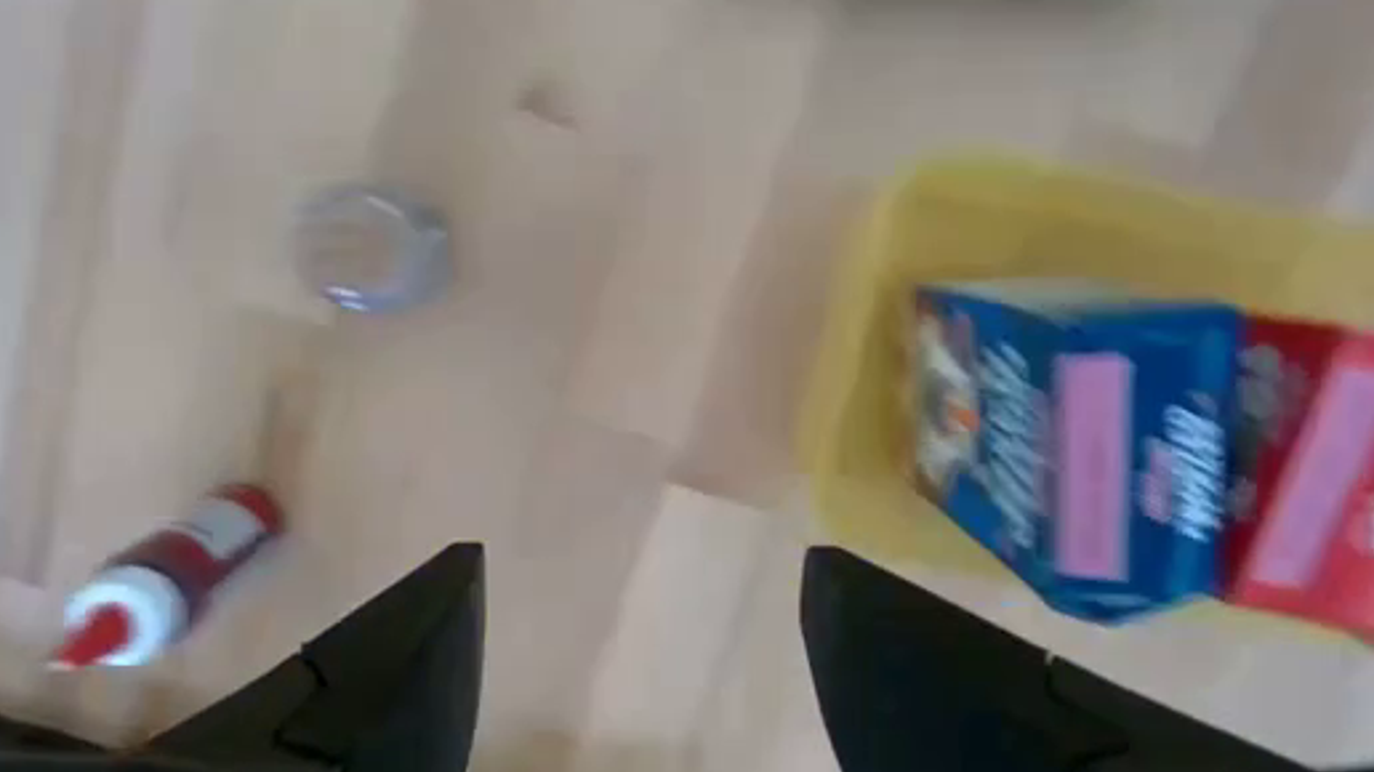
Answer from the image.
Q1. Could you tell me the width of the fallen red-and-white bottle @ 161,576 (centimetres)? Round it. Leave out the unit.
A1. 3

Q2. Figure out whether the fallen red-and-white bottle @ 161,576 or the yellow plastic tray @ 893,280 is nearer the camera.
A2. fallen red-and-white bottle

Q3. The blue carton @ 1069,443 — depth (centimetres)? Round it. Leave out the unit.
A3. 20

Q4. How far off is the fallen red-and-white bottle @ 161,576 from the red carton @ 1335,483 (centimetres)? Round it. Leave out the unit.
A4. 32

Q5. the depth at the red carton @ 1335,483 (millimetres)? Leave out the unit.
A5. 202

